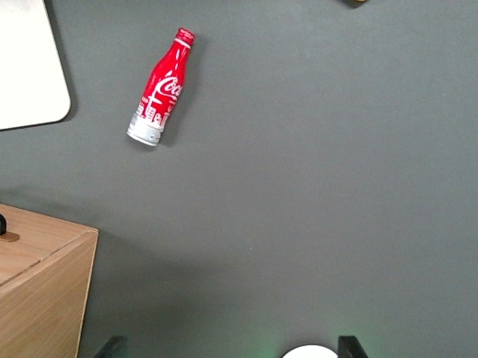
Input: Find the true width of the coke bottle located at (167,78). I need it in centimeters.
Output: 5.2 centimeters
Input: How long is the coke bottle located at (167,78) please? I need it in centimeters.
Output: 19.0 centimeters
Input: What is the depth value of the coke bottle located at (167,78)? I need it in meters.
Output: 0.552 meters
